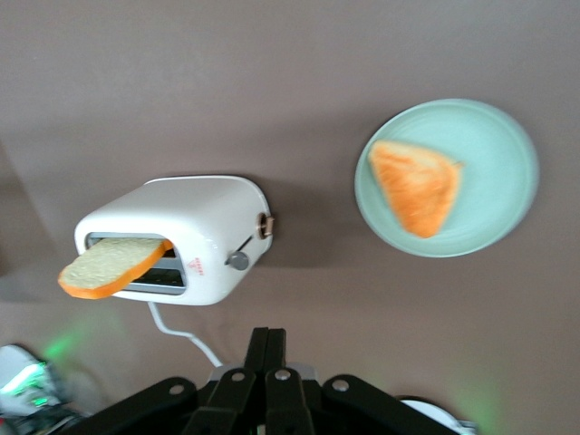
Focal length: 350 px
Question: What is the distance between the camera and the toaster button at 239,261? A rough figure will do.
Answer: Around 41 cm

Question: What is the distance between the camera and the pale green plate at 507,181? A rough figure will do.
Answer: Around 41 cm

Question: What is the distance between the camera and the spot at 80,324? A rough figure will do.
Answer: Around 83 cm

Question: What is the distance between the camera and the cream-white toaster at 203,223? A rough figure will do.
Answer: Around 40 cm

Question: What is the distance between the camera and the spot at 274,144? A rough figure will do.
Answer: Around 49 cm

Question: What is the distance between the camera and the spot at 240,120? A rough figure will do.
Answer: Around 49 cm

